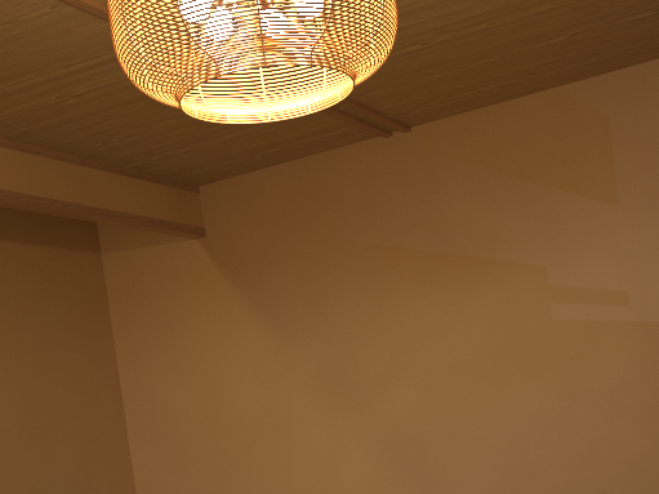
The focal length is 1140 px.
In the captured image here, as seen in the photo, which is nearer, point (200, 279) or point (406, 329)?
point (406, 329)

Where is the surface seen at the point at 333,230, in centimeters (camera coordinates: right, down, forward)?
(3, -10, 705)

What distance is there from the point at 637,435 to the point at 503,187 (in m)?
1.60

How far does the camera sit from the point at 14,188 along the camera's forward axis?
602cm

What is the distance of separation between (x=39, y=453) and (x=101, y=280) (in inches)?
53.5

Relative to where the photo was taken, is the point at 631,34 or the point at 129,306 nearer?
the point at 631,34

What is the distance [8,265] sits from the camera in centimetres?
706

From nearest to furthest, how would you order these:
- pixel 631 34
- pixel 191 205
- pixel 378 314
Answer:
pixel 631 34 → pixel 378 314 → pixel 191 205

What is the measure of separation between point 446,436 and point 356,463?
0.62 meters

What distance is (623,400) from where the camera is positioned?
611 cm

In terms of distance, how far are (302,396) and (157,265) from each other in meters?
1.36

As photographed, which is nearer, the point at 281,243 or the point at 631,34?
the point at 631,34

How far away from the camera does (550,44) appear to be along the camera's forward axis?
18.8 feet

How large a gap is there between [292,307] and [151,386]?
1.16 m

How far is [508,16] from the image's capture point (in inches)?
208

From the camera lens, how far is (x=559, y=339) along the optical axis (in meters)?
6.32

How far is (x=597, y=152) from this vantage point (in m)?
6.32

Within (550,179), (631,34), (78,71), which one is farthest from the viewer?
(550,179)

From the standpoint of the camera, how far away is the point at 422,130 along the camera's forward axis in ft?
22.4

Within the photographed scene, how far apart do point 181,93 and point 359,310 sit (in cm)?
384

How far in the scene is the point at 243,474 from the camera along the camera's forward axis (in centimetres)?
720

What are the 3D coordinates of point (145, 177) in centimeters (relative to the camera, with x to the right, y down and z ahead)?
(-109, -40, 704)

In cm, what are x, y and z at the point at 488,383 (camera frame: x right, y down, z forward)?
(91, 78, 649)
